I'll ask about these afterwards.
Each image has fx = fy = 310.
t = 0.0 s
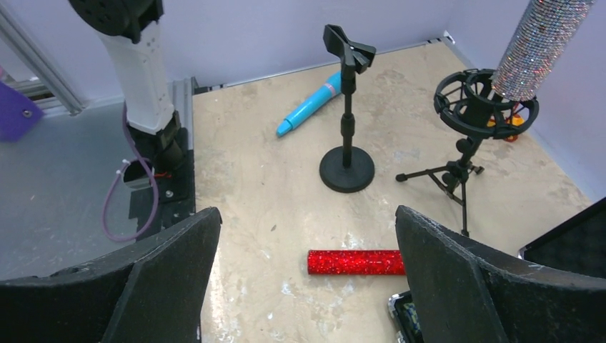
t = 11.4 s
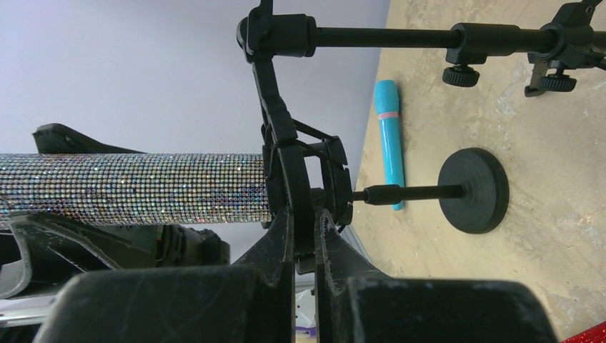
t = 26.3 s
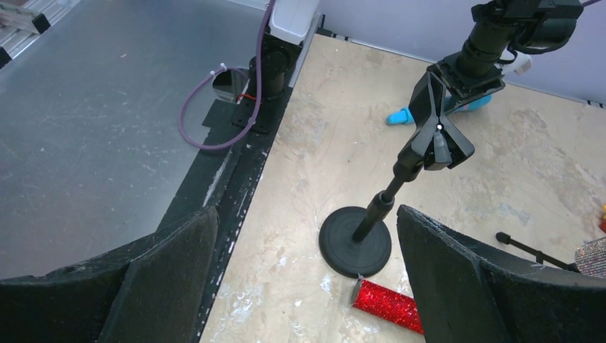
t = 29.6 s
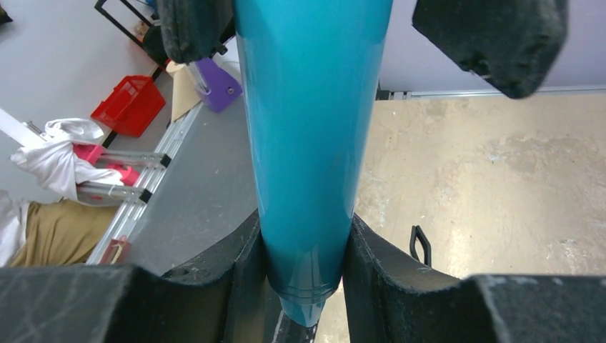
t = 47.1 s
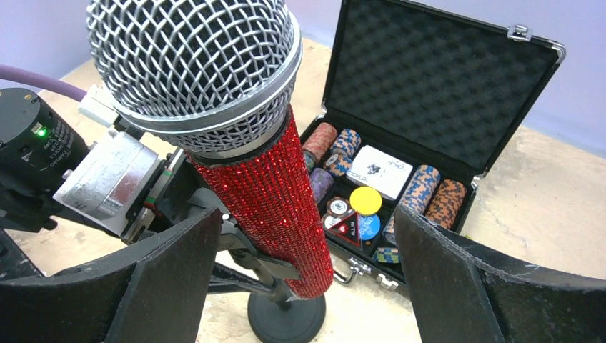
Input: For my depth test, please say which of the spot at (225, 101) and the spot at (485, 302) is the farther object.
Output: spot at (225, 101)
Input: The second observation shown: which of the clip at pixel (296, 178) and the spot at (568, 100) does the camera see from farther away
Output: spot at (568, 100)
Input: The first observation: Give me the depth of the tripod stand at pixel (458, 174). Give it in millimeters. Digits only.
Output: 499
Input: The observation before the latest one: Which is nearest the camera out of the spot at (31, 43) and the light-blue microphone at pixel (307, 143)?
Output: light-blue microphone at pixel (307, 143)
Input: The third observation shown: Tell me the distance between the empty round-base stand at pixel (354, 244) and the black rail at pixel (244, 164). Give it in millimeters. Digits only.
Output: 219
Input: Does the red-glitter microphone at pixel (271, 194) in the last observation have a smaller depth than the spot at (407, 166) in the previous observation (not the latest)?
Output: yes
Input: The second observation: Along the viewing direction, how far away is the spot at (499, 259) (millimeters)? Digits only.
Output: 360
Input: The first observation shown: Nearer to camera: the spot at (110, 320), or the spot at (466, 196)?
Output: spot at (110, 320)
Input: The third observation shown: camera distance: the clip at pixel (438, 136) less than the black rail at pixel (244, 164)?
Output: yes
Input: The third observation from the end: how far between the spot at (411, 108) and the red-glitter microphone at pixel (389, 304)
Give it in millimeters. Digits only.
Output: 260
